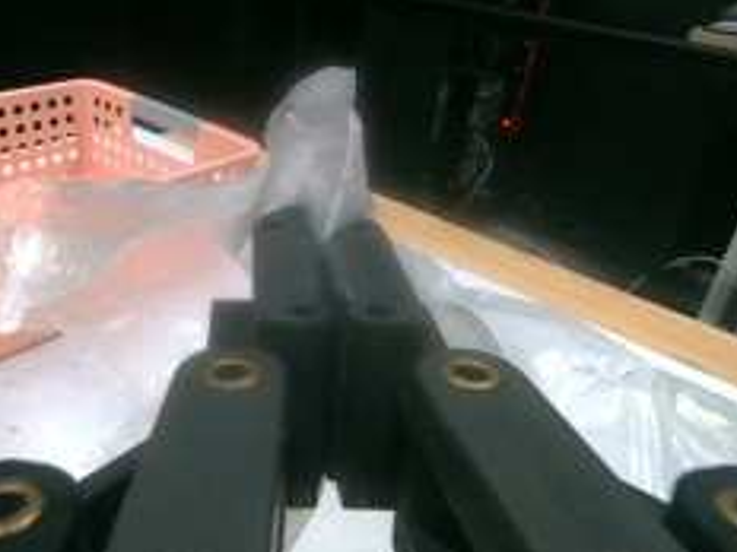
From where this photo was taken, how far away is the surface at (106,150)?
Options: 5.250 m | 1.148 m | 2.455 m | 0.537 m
0.537 m
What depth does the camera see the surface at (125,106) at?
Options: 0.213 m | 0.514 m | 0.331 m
0.514 m
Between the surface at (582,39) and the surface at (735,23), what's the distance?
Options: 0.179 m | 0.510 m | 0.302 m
0.302 m
